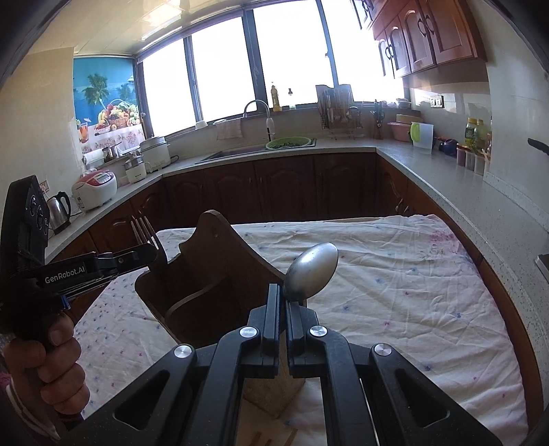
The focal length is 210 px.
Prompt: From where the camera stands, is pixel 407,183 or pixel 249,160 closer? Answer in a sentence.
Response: Of pixel 249,160 and pixel 407,183, the one nearer the lens is pixel 407,183.

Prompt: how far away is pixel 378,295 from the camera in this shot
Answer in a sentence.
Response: Judging by eye, pixel 378,295 is 26.7 centimeters from the camera.

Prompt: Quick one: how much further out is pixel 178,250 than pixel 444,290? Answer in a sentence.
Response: Compared with pixel 444,290, pixel 178,250 is farther from the lens by 21.3 centimeters.

